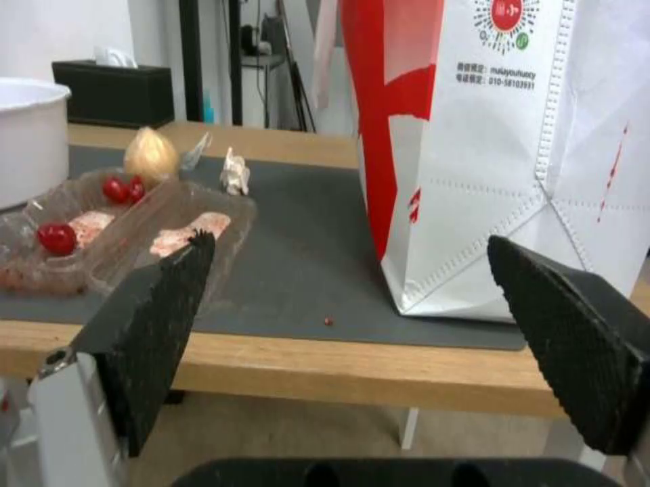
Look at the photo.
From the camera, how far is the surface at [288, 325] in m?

roughly 0.287 metres

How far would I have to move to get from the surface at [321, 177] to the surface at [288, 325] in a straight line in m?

roughly 0.330 metres

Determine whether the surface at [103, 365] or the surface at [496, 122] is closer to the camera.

the surface at [103, 365]

